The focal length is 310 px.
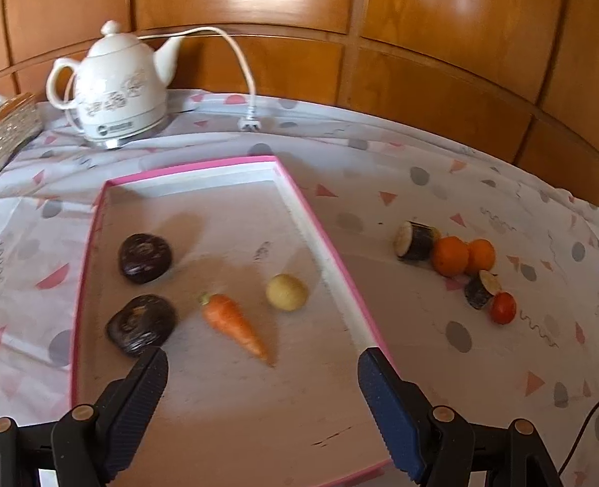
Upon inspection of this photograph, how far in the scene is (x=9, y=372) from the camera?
0.14 meters

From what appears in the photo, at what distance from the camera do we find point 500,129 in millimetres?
478

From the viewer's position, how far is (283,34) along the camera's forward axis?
16.78 inches

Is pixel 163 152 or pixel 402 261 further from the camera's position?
pixel 163 152

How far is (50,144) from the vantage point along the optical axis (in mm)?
390

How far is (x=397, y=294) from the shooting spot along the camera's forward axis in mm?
255

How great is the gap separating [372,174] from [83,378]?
1.268 ft

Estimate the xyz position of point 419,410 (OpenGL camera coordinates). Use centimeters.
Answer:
(3.6, -4.6, -7.3)

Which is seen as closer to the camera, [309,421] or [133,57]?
[309,421]

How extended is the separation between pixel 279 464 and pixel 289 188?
9.27 inches

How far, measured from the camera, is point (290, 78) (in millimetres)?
474

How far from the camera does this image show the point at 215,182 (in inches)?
12.49

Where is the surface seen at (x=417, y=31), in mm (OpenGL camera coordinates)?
(203, 349, -388)

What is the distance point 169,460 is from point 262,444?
56mm

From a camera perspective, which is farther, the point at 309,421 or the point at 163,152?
the point at 163,152

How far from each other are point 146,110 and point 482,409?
532 mm

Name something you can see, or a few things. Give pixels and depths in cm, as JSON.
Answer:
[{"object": "small yellow fruit", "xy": [287, 292], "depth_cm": 20.9}, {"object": "white electric kettle", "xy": [120, 87], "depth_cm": 33.5}, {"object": "pink-rimmed tray", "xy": [317, 229], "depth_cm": 24.9}, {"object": "small red fruit", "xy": [502, 308], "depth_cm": 24.3}, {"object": "carrot", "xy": [233, 322], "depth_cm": 19.1}]

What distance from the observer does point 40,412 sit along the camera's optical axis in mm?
127
